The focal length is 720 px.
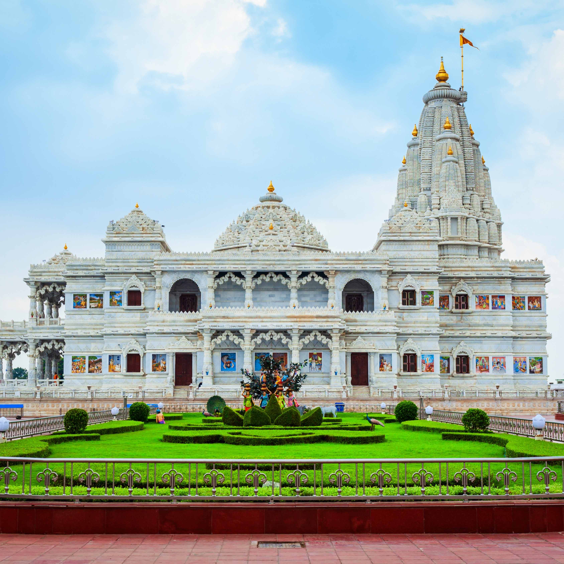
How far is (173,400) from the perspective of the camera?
39844mm

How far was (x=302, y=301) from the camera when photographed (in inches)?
1978

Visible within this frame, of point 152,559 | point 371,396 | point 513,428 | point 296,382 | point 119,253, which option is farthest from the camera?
point 119,253

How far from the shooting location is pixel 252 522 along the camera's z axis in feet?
39.2

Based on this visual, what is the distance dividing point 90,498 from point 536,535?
7472 mm

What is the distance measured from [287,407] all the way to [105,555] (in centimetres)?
1745

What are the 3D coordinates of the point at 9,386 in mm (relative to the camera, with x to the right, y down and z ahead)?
(-16701, 6413, 44000)

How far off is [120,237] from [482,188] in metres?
30.7

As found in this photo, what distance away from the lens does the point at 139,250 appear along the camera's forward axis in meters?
50.4

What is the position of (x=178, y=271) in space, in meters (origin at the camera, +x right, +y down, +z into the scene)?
(-7.05, -0.71, 48.78)

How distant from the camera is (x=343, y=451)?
1925 centimetres

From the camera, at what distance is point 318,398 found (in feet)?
130

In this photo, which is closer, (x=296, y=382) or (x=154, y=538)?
(x=154, y=538)

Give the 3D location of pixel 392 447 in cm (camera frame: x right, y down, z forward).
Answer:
(315, 473, 2052)

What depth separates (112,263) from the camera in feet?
164

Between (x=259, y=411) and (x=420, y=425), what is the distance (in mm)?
6137

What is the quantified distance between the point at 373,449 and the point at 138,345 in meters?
31.5

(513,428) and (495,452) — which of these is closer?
(495,452)

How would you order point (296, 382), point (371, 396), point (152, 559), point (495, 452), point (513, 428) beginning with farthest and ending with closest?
1. point (371, 396)
2. point (296, 382)
3. point (513, 428)
4. point (495, 452)
5. point (152, 559)

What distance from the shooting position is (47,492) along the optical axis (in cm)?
1225

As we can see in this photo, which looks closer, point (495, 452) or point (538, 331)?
point (495, 452)

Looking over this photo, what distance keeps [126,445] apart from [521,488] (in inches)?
488

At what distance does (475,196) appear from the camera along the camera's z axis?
192 feet
